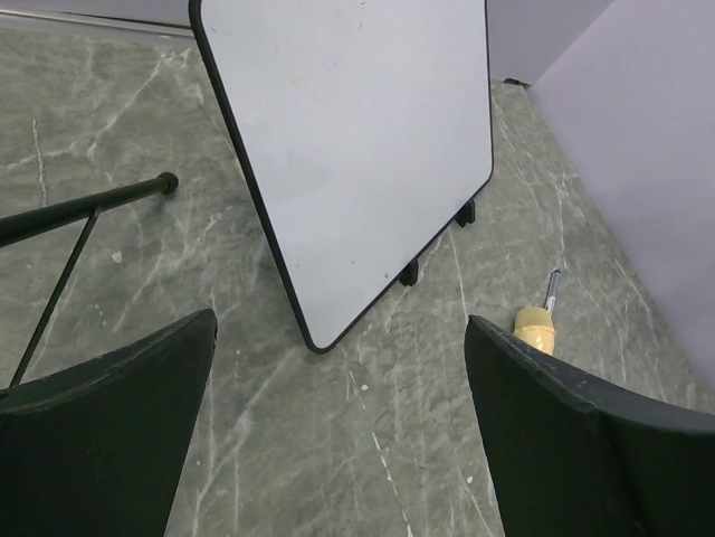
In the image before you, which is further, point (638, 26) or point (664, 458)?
point (638, 26)

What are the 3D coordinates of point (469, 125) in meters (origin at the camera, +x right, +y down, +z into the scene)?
(0.146, -0.186, 0.559)

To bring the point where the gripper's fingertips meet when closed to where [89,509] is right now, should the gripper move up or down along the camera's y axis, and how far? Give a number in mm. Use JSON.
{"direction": "down", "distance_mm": 27}

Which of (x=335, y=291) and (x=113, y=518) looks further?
(x=335, y=291)

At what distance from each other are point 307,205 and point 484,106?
35.4 cm

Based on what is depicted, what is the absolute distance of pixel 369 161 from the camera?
0.41 meters

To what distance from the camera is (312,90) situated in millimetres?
333

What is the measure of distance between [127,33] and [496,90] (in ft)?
2.05

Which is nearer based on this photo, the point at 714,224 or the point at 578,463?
the point at 578,463

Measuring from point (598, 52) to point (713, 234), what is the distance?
0.38 meters

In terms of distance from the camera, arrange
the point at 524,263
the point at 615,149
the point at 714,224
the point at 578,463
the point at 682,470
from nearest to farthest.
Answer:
the point at 682,470, the point at 578,463, the point at 524,263, the point at 714,224, the point at 615,149

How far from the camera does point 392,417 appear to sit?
43.2 cm

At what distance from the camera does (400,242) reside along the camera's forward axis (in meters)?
0.47

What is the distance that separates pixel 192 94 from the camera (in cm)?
50.1

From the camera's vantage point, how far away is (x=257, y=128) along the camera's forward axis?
0.983 feet

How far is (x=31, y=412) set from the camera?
0.07 metres

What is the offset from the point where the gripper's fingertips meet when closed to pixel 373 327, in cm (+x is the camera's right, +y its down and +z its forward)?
(2.5, 4.2, 32.0)

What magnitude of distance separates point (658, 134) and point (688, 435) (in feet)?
2.85

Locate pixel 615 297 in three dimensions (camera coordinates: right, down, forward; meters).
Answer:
(0.415, 0.041, 0.694)

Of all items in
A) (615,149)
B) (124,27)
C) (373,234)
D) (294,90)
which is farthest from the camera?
(615,149)

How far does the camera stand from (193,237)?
1.390 feet

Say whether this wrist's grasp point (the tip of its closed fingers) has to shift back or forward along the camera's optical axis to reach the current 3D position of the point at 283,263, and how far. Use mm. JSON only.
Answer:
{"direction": "forward", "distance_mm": 192}

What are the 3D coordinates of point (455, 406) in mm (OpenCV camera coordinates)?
(107, 145, 470)

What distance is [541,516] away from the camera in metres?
0.09

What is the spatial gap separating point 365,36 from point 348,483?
0.39m

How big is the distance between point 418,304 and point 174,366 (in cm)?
41.3

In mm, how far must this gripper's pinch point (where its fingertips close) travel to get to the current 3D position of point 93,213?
218
